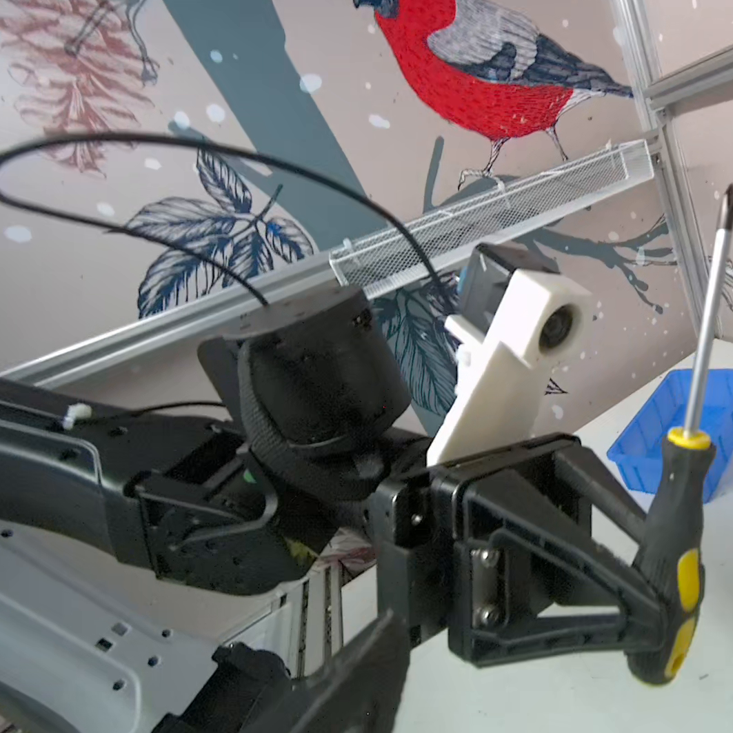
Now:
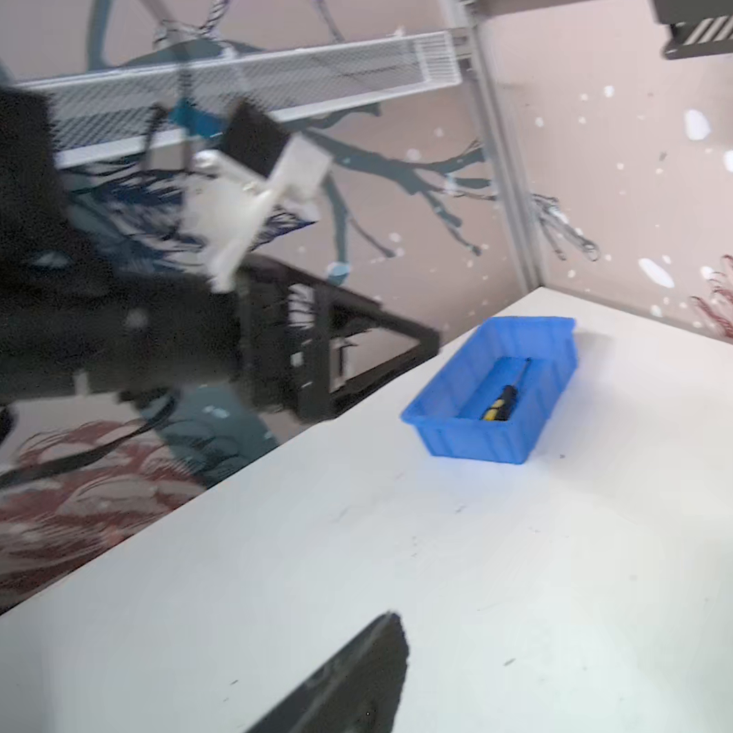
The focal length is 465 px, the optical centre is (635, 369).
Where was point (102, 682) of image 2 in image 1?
hidden
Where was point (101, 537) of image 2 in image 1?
hidden
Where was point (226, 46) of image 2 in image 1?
[498, 180]
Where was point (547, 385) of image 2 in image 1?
[726, 431]
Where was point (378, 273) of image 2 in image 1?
[584, 333]
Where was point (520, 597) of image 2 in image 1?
[711, 621]
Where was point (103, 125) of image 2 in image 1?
[431, 246]
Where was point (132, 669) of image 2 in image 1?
hidden
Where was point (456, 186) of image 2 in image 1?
[645, 257]
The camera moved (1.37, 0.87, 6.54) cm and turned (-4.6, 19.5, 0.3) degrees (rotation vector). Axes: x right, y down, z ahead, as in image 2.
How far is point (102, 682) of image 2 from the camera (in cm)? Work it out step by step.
Same point in image 1: hidden, so can't triangulate
Depth ≈ 36.6 cm
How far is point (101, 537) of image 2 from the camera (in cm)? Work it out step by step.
Same point in image 1: hidden, so can't triangulate
Depth ≈ 51.5 cm
